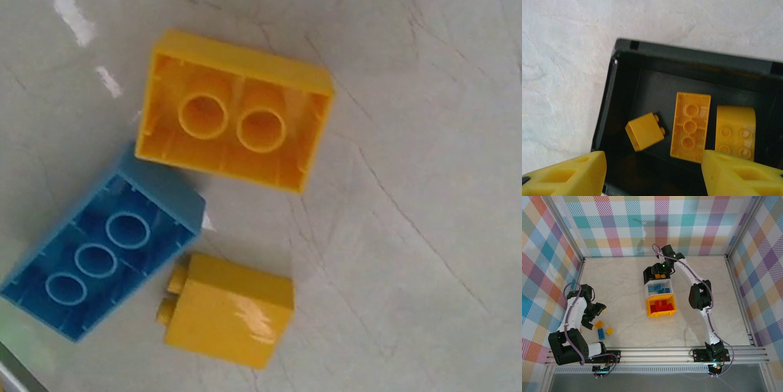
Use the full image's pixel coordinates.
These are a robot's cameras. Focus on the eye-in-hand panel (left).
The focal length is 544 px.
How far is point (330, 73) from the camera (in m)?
0.161
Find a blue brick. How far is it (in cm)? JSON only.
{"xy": [101, 263], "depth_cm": 17.1}
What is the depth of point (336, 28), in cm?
15.5
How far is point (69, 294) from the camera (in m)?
0.175
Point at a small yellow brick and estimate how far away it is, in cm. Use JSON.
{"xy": [230, 309], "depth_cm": 18.4}
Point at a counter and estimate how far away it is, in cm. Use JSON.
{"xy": [495, 42], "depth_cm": 15.7}
